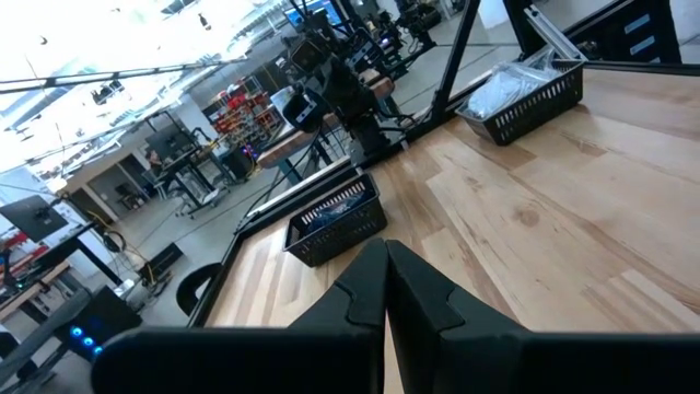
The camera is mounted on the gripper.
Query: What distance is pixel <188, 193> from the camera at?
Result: about 233.4 in
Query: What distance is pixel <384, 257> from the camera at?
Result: about 3.5 in
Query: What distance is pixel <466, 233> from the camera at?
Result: about 15.4 in
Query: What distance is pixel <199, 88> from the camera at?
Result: about 206.4 in
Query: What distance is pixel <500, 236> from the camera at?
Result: about 14.0 in
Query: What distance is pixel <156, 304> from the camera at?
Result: about 144.5 in
